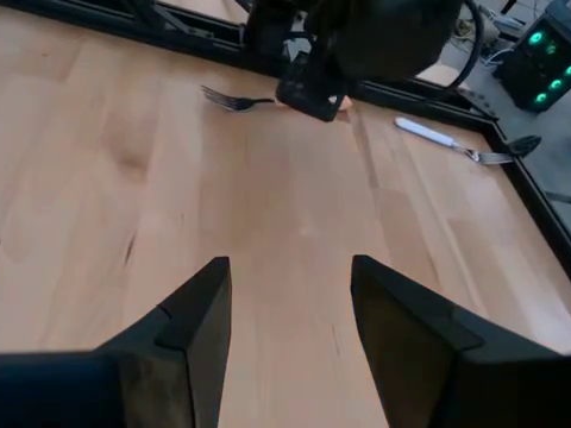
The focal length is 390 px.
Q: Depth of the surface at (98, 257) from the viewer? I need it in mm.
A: It's about 269 mm away.
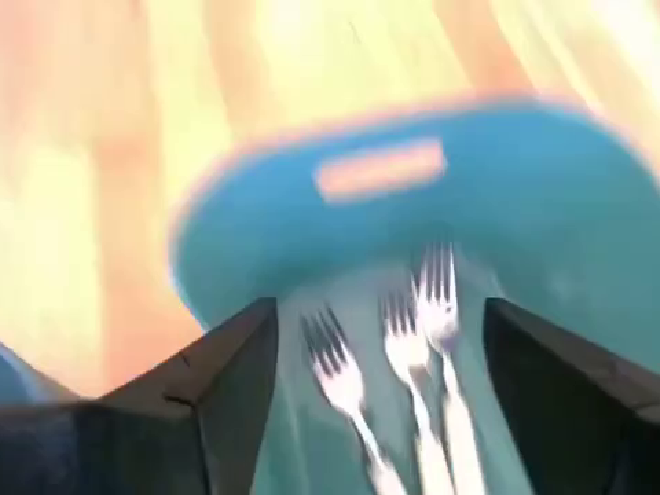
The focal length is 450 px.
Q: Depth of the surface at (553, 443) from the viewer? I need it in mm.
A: It's about 76 mm away.
